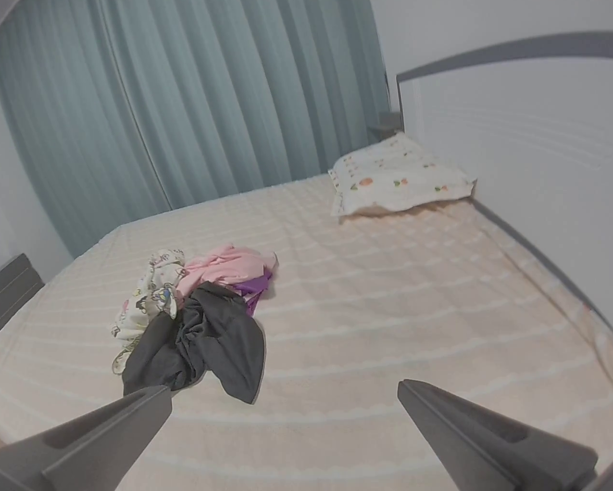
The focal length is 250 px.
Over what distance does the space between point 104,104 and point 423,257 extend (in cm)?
226.6

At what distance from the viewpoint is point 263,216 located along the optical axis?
991 millimetres

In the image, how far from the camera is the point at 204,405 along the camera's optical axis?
331 millimetres

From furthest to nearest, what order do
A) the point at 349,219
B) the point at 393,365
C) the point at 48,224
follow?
the point at 48,224
the point at 349,219
the point at 393,365

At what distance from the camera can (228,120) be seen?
4.994 ft

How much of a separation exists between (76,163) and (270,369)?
250.6 centimetres

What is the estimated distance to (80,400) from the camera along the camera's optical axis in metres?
0.34

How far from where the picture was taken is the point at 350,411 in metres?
0.29

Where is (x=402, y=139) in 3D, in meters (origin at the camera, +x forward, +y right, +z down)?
(1.119, 0.458, -0.499)

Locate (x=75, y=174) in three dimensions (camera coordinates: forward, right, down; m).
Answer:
(1.664, -2.072, -0.702)

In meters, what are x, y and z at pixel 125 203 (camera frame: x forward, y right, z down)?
(1.819, -1.550, -0.388)

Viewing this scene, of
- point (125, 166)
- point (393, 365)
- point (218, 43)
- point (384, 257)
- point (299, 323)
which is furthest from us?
point (125, 166)

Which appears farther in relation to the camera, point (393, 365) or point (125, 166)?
point (125, 166)

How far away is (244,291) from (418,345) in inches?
14.52

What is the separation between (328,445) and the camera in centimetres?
25.8

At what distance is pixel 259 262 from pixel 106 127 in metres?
1.97

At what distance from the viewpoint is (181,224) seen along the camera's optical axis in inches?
46.31

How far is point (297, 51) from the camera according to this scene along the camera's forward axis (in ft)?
4.34

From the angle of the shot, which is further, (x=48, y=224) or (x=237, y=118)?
(x=48, y=224)

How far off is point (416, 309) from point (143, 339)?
522mm

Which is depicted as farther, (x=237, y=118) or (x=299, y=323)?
(x=237, y=118)

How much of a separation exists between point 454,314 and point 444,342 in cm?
6.6

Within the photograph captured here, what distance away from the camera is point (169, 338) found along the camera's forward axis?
16.87 inches
